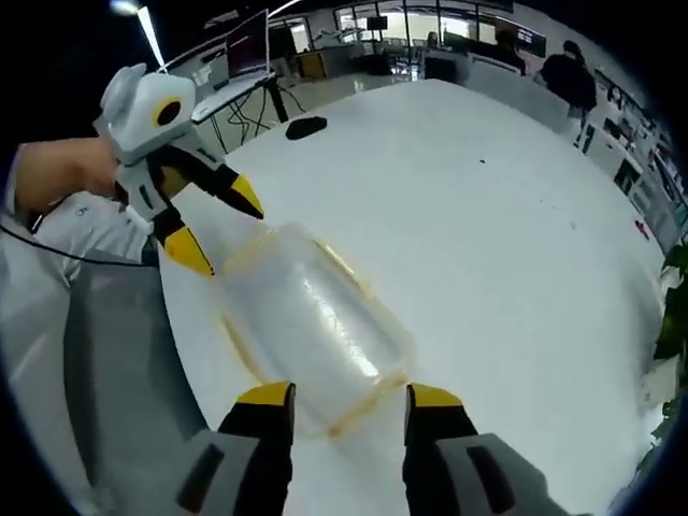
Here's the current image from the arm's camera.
[request] Distance of pixel (286, 157) from the lens?
[reply] 41.0 centimeters.
[request] Please report the distance between the lens and pixel (382, 345).
[reply] 21.7 centimeters.
[request] Pixel (206, 341) or pixel (391, 209): which one is farther away from the camera?
[reply] Pixel (391, 209).
[request] As seen in the photo, which lies farther from the camera: pixel (359, 264) or pixel (397, 347)?
[reply] Pixel (359, 264).
[request] What depth would a depth sensor at the camera report for pixel (387, 333)?
[reply] 22.2 centimeters.
[request] what's the real distance pixel (206, 341) to pixel (387, 333)
[reply] 22.5 centimeters.
